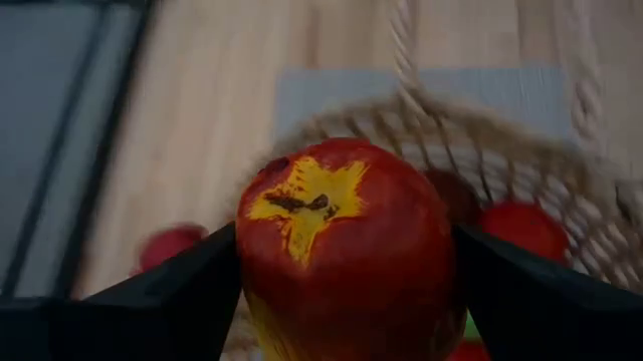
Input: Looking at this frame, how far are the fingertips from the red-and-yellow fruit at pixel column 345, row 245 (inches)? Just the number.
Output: 1.4
